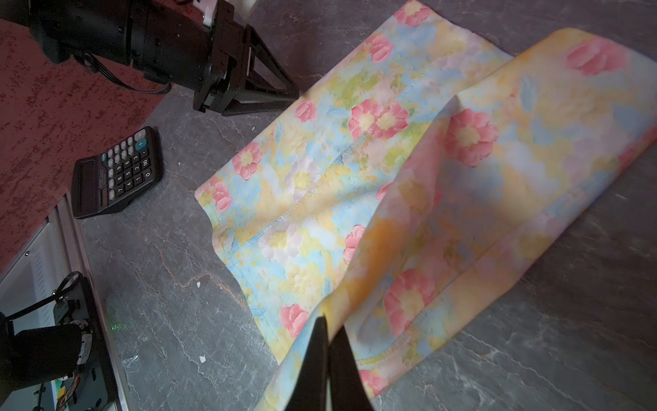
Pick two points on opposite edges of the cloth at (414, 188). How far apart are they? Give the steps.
Real span ≈ 28.2 cm
Opposite edges: (319, 81), (506, 291)
Apparent span = √((506 - 319)² + (291 - 81)²) = 281 px
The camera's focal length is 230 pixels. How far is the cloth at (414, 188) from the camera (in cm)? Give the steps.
Distance from the camera = focal length · real span / apparent span = 230 · 28.2 / 281 = 23.1 cm
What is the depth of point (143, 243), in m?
0.358
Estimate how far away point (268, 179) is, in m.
0.299
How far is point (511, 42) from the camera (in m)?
0.238
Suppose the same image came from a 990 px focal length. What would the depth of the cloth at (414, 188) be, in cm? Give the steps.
Distance from the camera = focal length · real span / apparent span = 990 · 28.2 / 281 = 99.4 cm
